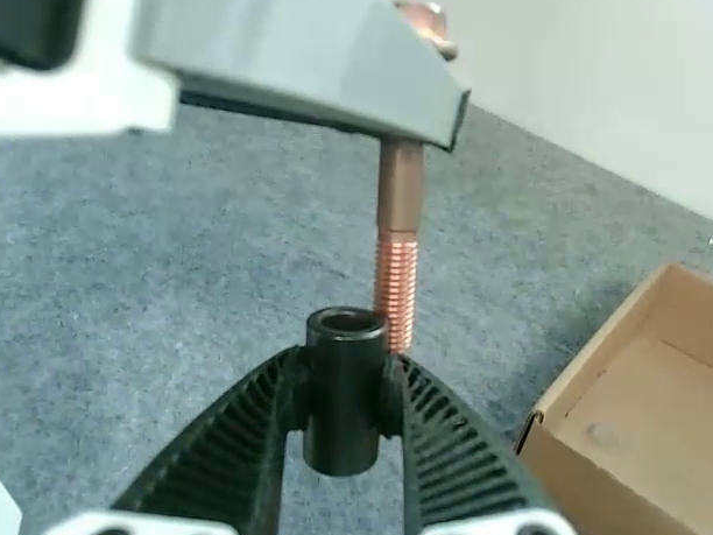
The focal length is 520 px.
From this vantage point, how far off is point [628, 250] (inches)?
15.3
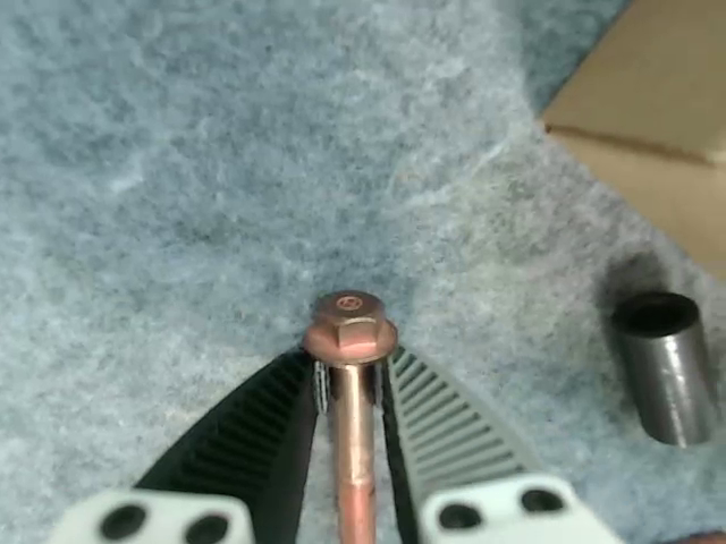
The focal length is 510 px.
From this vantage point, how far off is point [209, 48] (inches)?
3.9
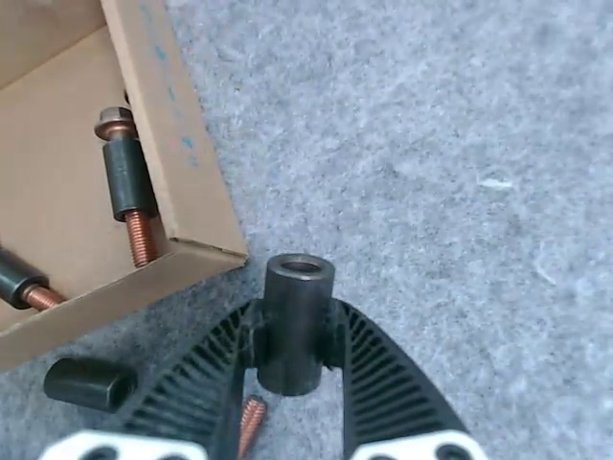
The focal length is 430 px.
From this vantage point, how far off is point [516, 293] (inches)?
6.1
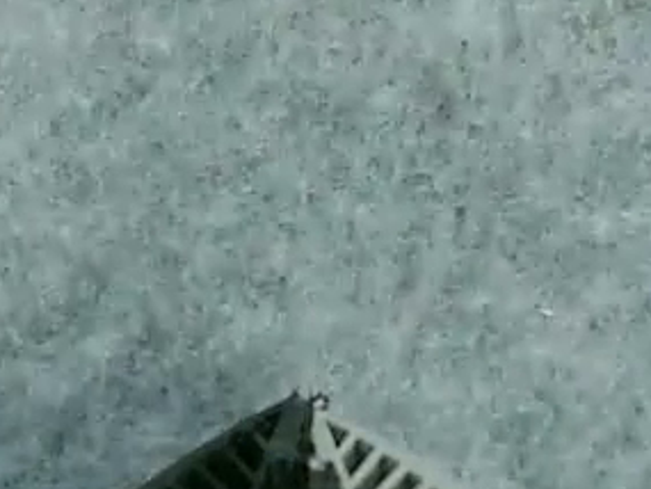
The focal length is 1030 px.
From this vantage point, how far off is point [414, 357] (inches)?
5.4
